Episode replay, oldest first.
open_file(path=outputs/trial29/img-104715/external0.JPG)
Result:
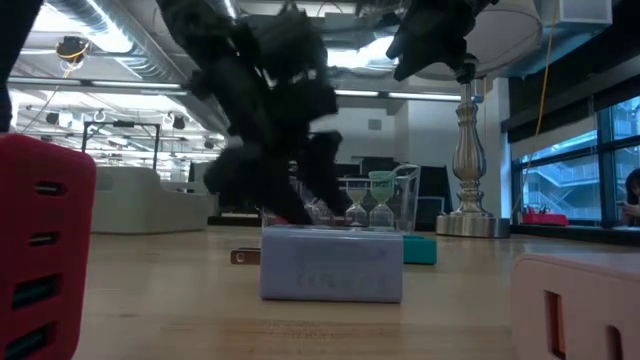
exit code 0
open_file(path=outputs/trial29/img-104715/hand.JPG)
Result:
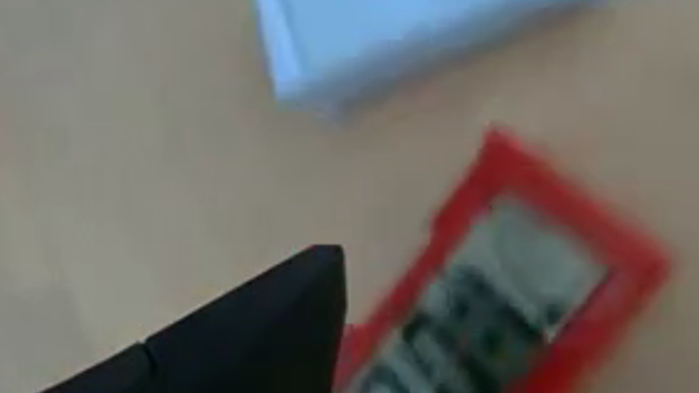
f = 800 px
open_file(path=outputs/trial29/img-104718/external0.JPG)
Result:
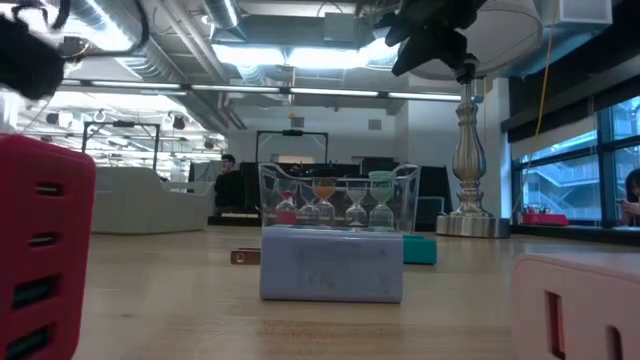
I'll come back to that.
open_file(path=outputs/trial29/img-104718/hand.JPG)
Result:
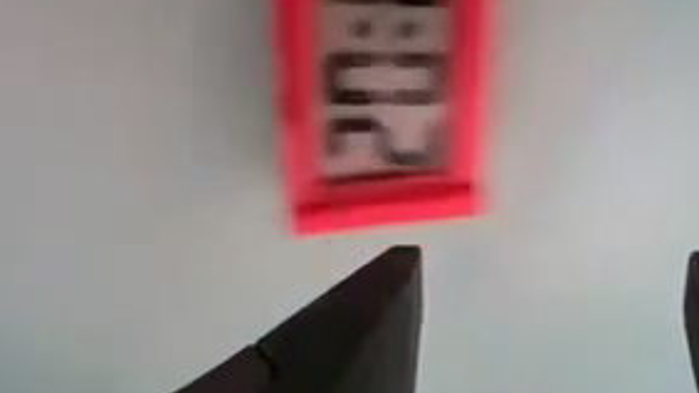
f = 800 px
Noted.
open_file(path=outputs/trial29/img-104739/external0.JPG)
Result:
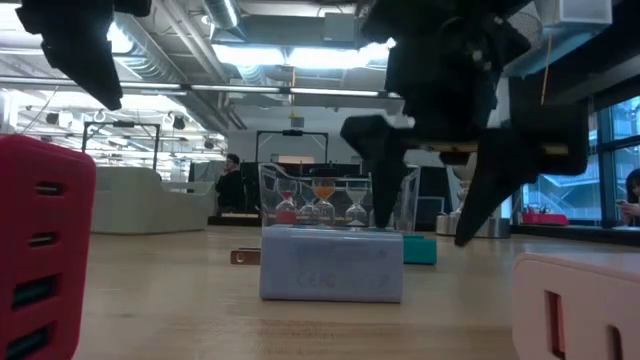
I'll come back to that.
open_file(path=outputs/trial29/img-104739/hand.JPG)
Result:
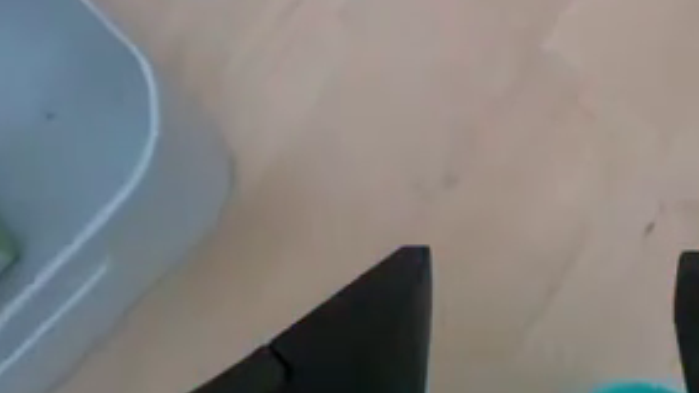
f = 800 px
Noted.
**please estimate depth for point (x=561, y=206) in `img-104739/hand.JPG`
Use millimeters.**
240 millimeters, roughly.

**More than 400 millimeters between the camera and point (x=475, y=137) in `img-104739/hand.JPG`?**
No.

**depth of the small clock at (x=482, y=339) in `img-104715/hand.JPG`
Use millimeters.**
About 127 millimeters from the camera.

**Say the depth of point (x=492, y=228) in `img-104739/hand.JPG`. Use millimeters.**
Maybe 242 millimeters.

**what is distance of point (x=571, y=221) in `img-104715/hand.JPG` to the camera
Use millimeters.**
About 122 millimeters.

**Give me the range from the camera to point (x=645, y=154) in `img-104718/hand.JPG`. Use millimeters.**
That's 167 millimeters.

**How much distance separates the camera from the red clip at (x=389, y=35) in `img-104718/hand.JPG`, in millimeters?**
Close to 128 millimeters.

